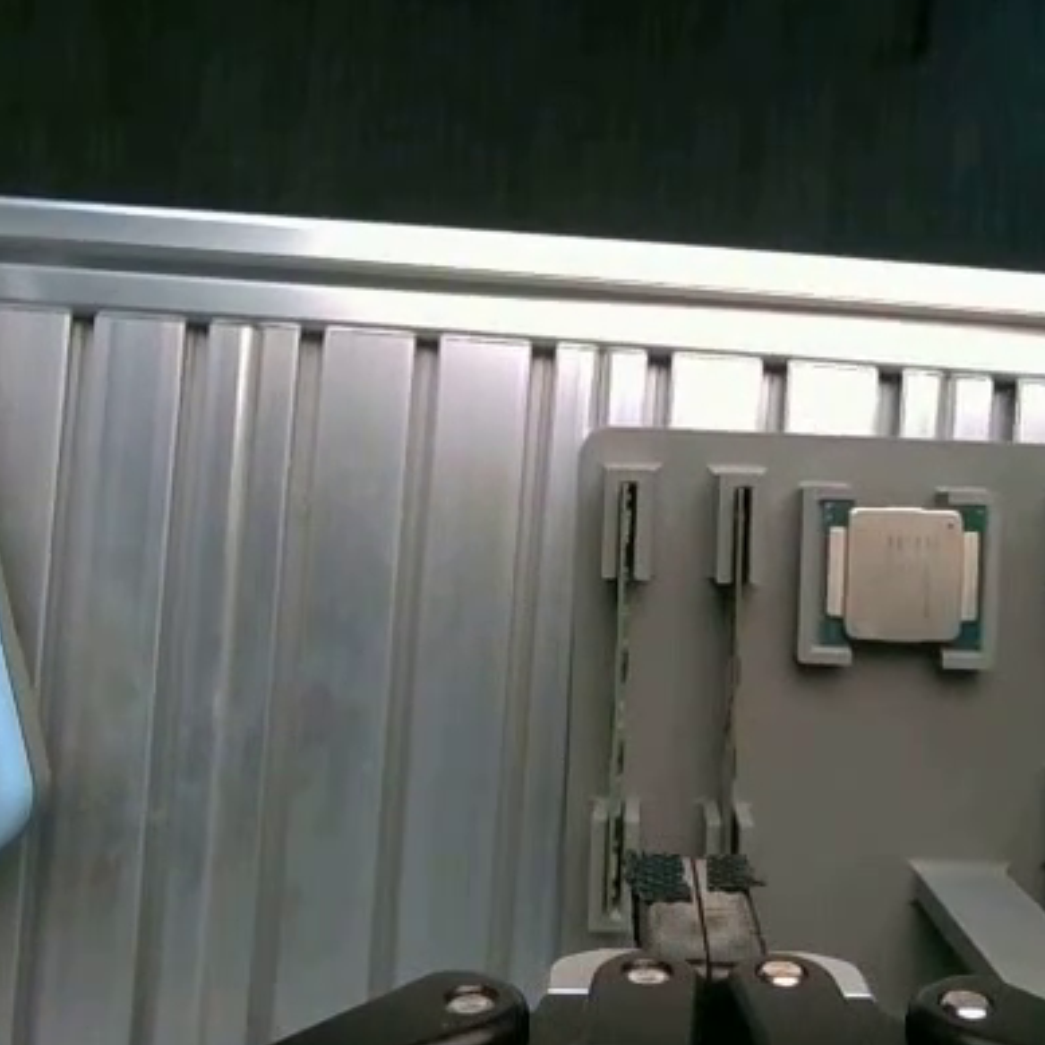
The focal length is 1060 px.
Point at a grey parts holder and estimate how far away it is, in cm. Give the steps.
Location: (885, 761)
Endpoints: (863, 969), (885, 441)
Size in pixels = √((885 - 863)² + (969 - 441)²) = 528 px
Real size ≈ 17.6 cm
Distance from the camera = focal length × real size / size in pixels = 1060 × 17.6 / 528 = 35.3 cm
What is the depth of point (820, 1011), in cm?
10.0
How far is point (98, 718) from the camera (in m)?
0.358
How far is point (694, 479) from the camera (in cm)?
35.6
